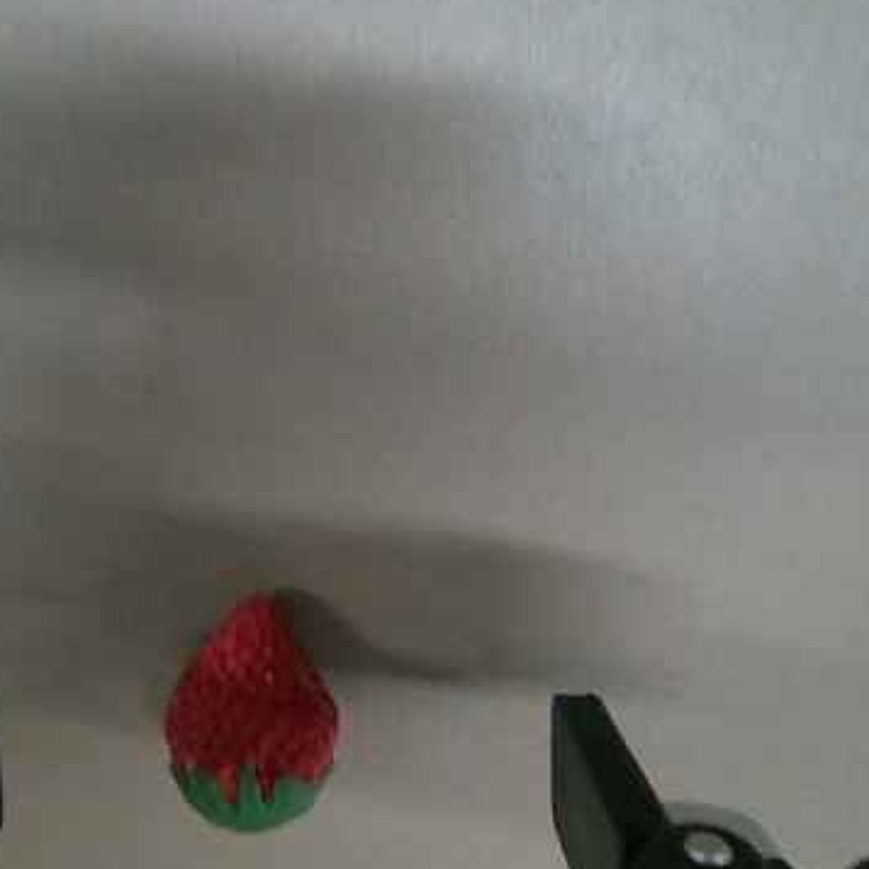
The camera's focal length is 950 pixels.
| the strawberry seen at x=249, y=714 vertical displacement from gripper boresight, wrist camera | 0.1 inches up |
| side offset from the gripper to the strawberry seen at x=249, y=714 | 0.2 inches to the left |
